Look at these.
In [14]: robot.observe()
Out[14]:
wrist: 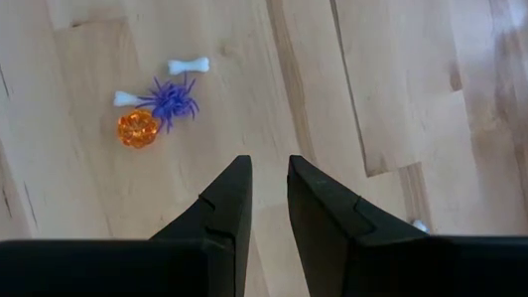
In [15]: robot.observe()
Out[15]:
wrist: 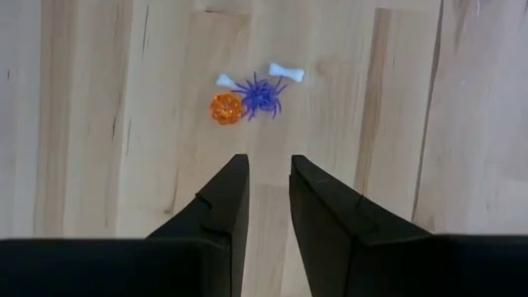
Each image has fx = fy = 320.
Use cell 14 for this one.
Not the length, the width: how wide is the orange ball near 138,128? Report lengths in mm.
roughly 24 mm
